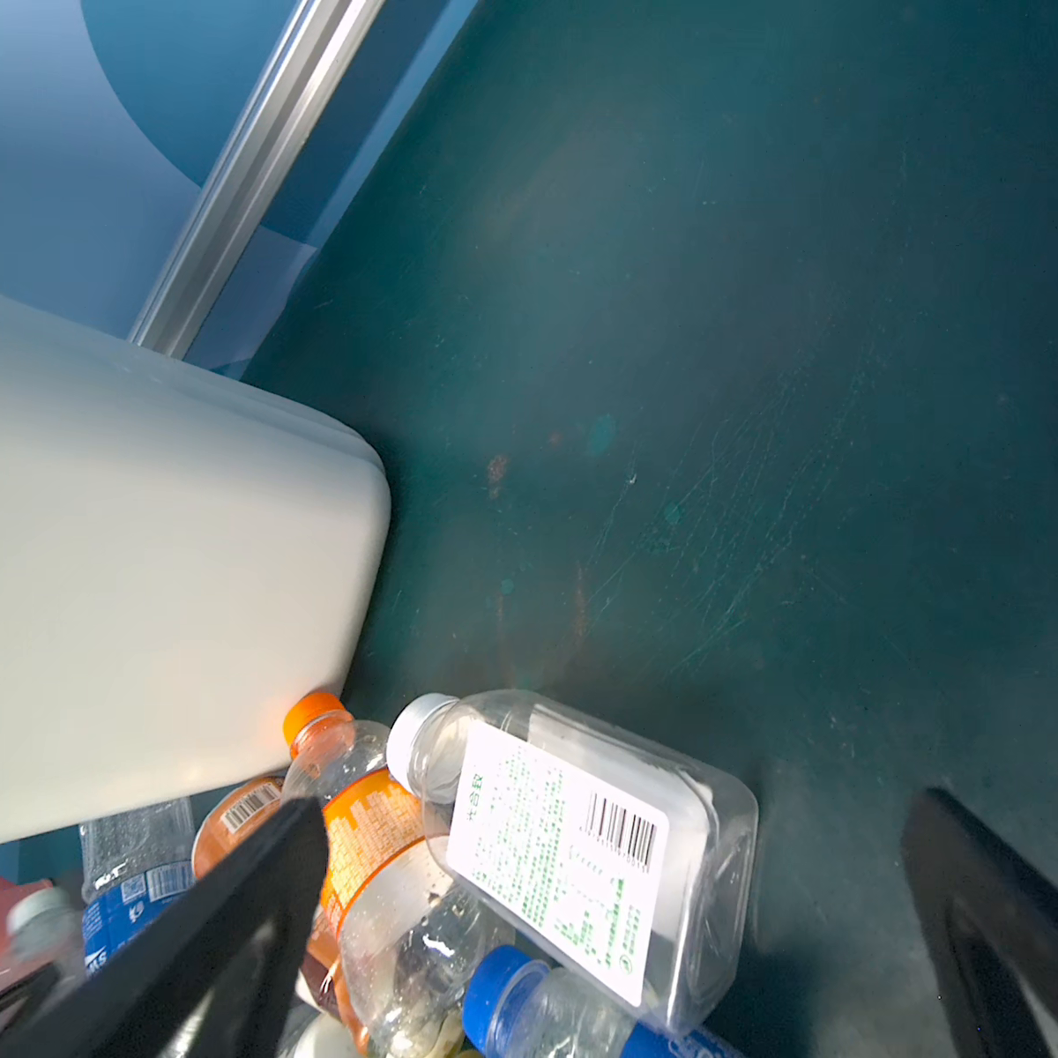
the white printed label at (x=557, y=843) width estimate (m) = 0.056
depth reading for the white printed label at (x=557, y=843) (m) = 0.204
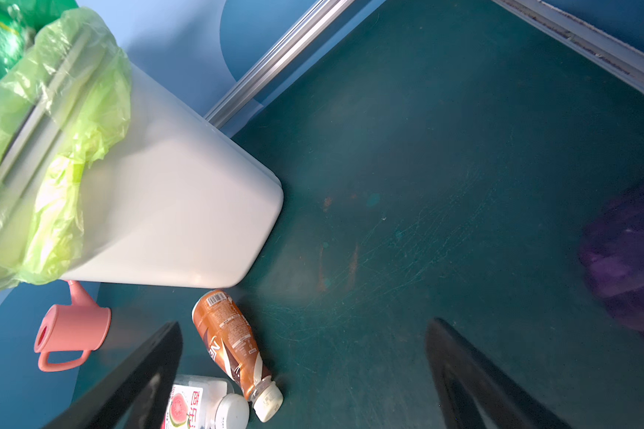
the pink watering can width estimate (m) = 0.137
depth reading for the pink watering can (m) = 0.589
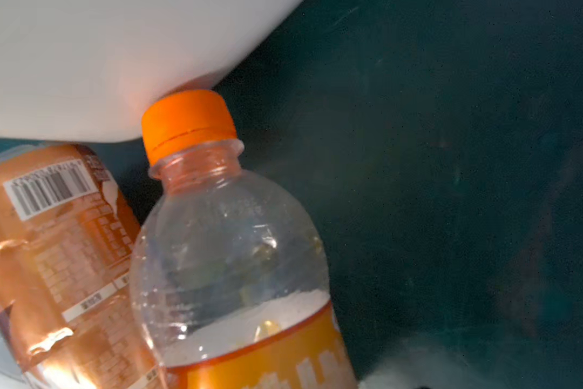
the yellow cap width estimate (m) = 0.017
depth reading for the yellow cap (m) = 0.111
